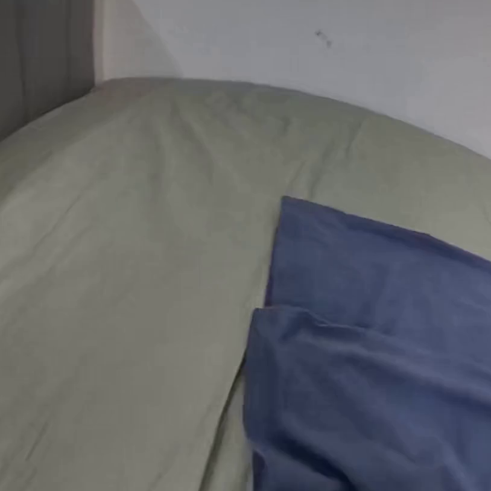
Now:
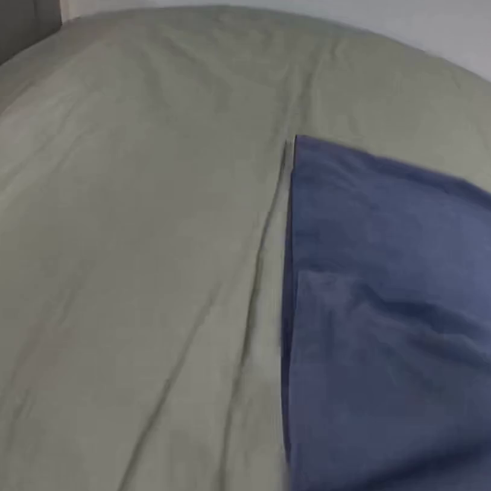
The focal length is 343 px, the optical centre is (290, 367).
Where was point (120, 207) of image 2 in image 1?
[102, 349]
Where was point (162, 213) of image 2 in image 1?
[143, 364]
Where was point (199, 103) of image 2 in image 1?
[204, 215]
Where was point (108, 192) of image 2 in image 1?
[93, 326]
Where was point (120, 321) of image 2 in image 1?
[89, 490]
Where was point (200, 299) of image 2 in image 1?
[170, 479]
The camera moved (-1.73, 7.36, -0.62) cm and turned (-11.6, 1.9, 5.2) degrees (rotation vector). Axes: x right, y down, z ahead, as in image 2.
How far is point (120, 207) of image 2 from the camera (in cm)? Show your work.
Match in image 1: (102, 349)
Lens distortion: too large to triangulate
Estimated depth ≈ 21.4 cm
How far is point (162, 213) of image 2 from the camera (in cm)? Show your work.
Match in image 1: (143, 364)
Lens distortion: too large to triangulate
Estimated depth ≈ 21.8 cm
